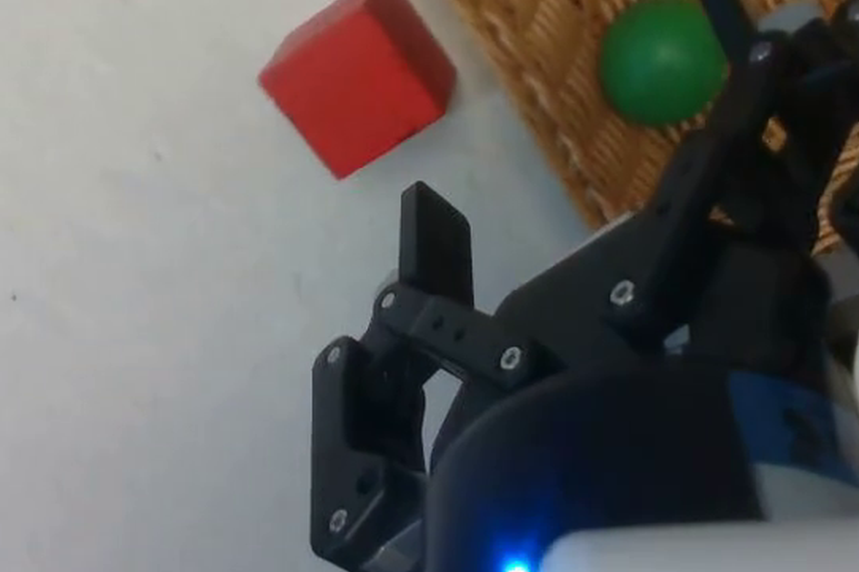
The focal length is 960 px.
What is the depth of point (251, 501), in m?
0.52
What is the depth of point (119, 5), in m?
0.38
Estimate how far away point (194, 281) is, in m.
0.45
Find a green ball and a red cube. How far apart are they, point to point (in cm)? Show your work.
Green ball: pixel (661, 53), depth ≈ 33.2 cm
Red cube: pixel (362, 76), depth ≈ 33.4 cm
Offset in the image plane ≈ 10.3 cm
Depth offset = 33.4 − 33.2 = 0.2 cm
Total distance = √(offset in the image plane² + depth offset²) = √(10.3² + 0.2²) = 10.3 cm
